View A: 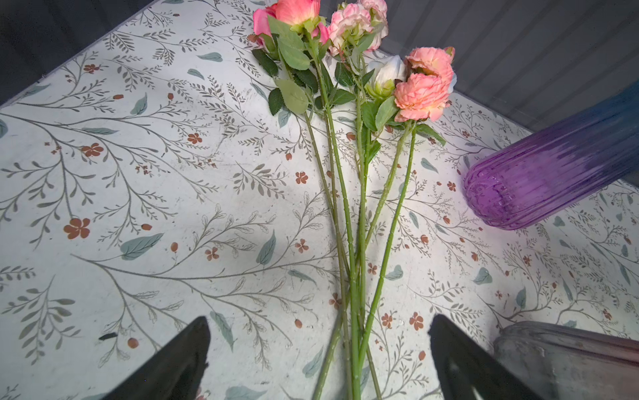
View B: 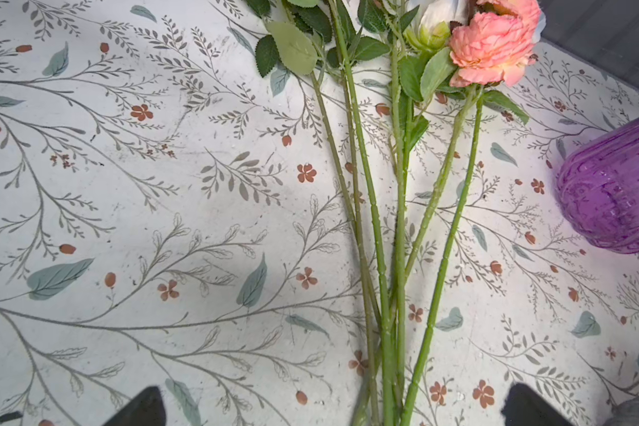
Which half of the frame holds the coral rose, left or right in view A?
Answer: right
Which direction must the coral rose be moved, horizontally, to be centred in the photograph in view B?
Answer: left
